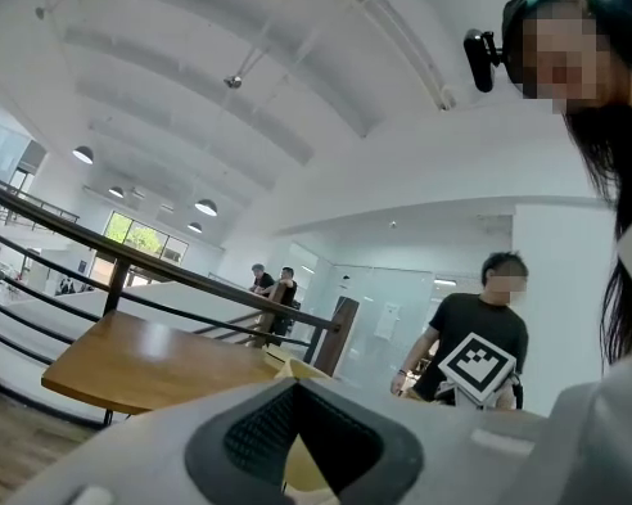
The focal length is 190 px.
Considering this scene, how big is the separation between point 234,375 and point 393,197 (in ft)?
5.965

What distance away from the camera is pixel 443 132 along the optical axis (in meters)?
1.599

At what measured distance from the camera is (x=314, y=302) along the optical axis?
4.306 m

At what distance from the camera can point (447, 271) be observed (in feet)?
9.317

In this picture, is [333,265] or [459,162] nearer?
[459,162]

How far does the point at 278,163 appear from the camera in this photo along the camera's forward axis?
12.470 feet

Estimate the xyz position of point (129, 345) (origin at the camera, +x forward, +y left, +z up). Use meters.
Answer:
(0.409, 0.595, -0.277)

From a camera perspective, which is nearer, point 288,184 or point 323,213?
point 323,213

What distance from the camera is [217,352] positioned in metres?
0.706

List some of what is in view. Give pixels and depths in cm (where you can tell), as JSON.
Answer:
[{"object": "container", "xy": [299, 369]}, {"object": "table", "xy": [153, 364], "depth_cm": 39.3}]

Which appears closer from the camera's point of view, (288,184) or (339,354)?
(339,354)

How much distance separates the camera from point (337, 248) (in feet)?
15.169

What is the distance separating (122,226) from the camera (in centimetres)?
447.0

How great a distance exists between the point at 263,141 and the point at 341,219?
7.776ft

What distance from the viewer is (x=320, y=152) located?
130.20 inches

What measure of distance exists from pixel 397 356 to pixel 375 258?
1857 millimetres

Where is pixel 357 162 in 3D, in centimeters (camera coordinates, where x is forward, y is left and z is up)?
(239.3, -53.2, 113.9)

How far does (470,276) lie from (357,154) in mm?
2444
